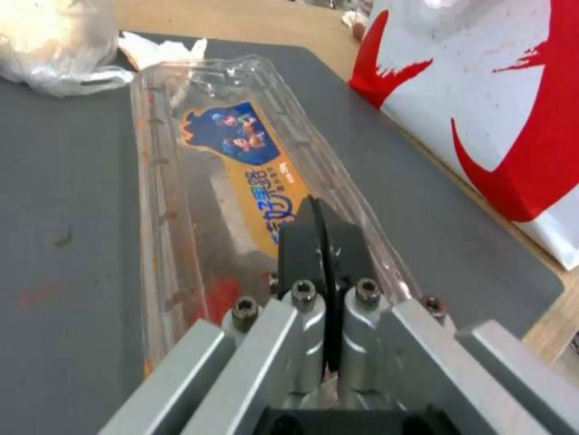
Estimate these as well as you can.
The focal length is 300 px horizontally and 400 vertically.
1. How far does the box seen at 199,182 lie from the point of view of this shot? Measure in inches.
8.4
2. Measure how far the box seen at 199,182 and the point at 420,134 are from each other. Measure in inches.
9.8
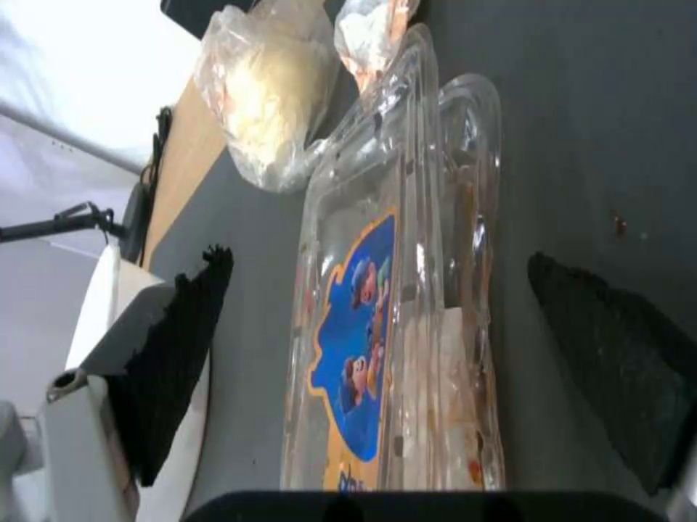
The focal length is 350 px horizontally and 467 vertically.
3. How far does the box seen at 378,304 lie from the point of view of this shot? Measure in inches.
5.3
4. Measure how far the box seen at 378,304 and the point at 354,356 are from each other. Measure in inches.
0.7
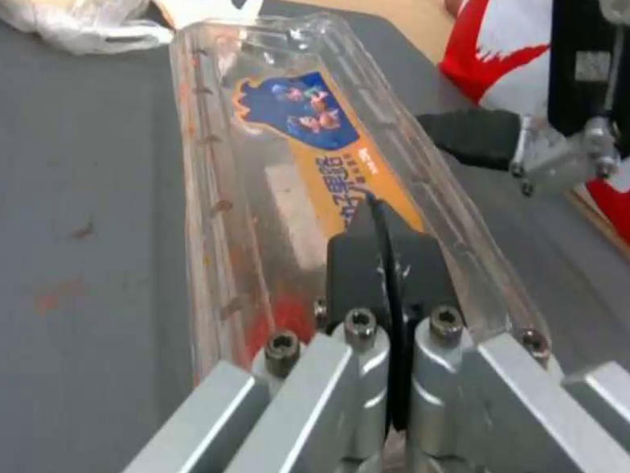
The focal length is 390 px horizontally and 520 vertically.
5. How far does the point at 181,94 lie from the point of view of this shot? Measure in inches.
9.2
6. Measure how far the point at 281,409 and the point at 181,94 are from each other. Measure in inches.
7.6
